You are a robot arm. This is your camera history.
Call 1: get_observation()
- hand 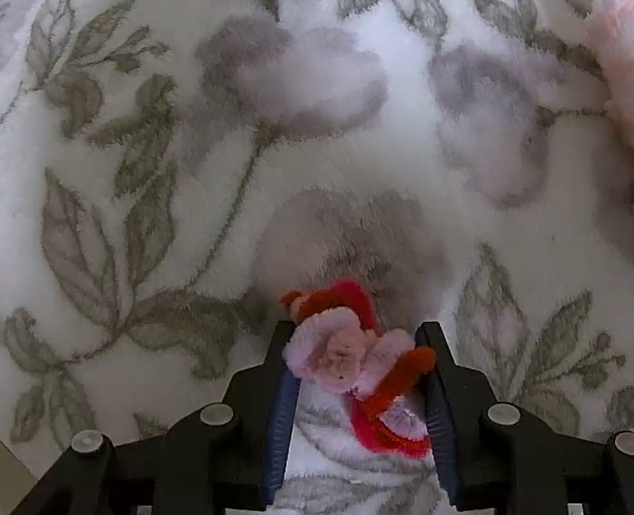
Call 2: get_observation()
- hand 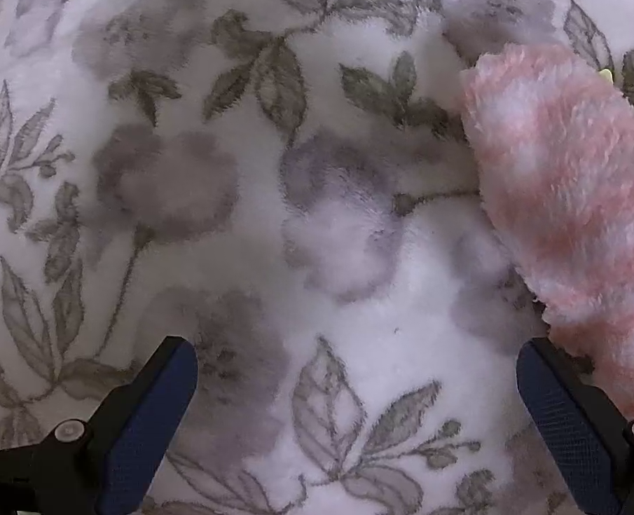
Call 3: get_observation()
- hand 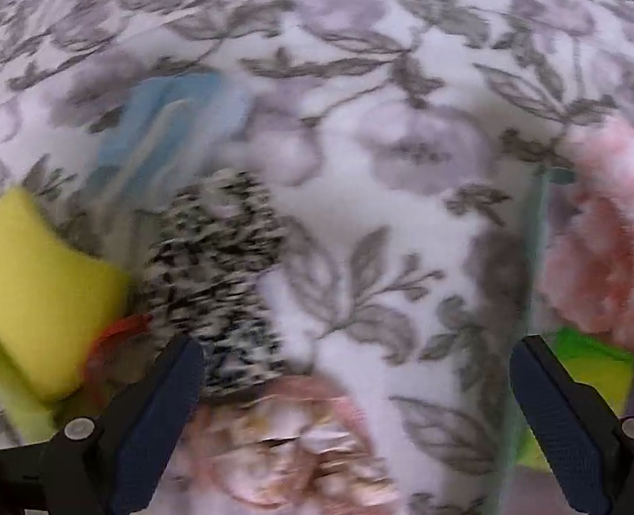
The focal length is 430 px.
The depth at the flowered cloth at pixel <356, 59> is 234 mm.
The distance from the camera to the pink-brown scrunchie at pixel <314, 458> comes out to 157 mm.
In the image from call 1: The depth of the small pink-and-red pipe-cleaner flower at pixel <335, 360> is 96 mm.
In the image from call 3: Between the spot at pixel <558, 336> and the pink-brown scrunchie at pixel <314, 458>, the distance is 114 mm.
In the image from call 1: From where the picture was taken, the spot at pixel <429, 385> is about 94 mm away.
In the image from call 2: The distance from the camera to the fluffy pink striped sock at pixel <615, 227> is 97 mm.
